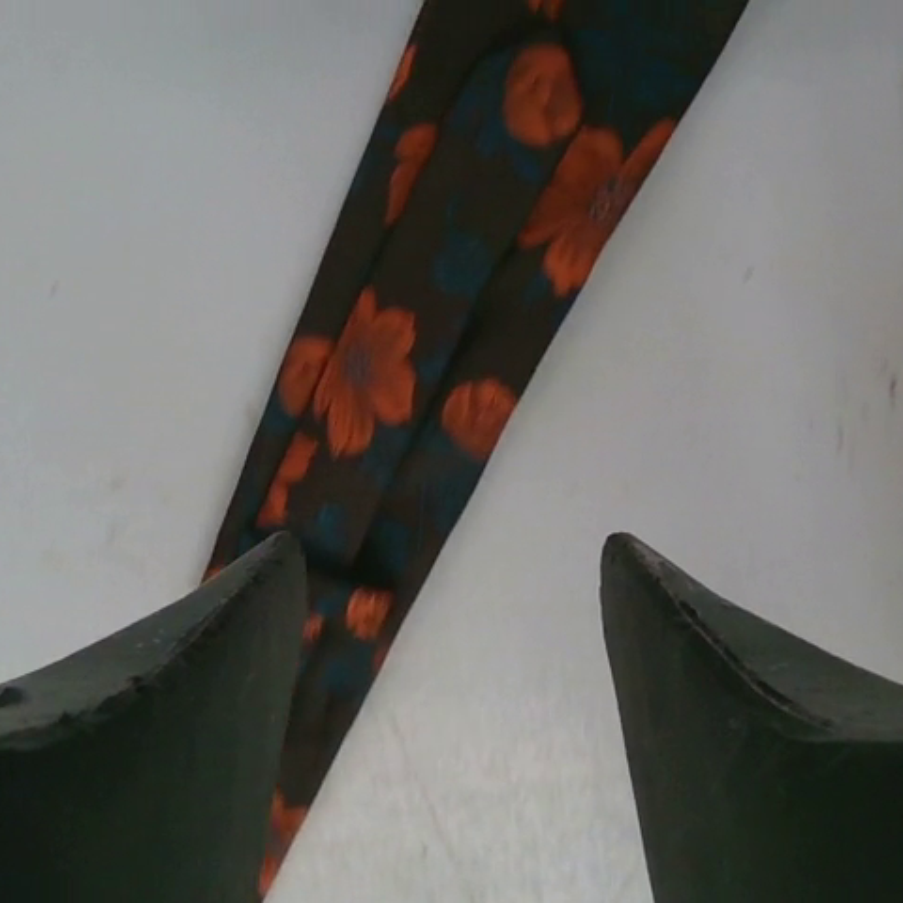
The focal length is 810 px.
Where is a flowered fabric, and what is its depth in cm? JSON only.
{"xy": [542, 85], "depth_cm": 21.2}
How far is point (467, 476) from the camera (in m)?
0.245
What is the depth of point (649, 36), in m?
0.206
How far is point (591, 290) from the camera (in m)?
0.234
